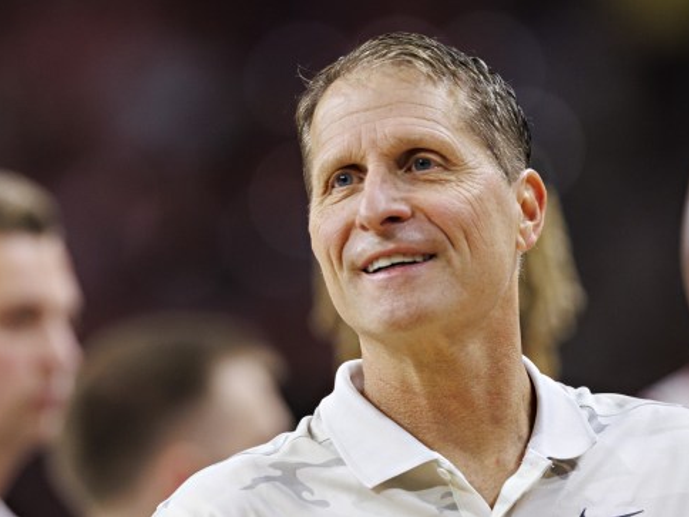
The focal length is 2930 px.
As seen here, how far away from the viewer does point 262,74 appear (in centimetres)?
1627

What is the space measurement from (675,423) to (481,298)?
439mm

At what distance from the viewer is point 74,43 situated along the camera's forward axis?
16264 mm

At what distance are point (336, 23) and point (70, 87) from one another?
60.1 inches

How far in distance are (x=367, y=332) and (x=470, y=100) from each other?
0.48 meters

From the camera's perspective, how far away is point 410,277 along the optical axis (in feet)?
14.5

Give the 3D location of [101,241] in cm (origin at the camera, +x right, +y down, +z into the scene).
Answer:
(-130, -9, 1571)

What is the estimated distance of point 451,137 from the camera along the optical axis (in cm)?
464

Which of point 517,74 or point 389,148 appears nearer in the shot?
point 389,148

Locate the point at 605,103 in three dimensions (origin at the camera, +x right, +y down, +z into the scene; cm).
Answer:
(142, -84, 1595)

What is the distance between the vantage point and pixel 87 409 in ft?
31.6

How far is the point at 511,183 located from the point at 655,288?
33.4 ft

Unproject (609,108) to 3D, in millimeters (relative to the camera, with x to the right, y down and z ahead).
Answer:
(1442, -812, 15900)

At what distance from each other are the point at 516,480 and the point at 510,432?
0.73 feet

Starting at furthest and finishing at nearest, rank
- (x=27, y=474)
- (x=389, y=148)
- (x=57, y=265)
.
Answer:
(x=27, y=474)
(x=57, y=265)
(x=389, y=148)

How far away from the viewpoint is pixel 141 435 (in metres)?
9.41

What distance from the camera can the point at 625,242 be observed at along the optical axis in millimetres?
15150

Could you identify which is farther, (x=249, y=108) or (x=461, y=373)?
(x=249, y=108)

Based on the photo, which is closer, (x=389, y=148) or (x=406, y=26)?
(x=389, y=148)

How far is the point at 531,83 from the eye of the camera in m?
15.8

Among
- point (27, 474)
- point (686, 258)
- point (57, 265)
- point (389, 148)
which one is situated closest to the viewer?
point (389, 148)

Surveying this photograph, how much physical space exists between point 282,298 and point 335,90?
1087 centimetres

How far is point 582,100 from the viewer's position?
52.2 feet
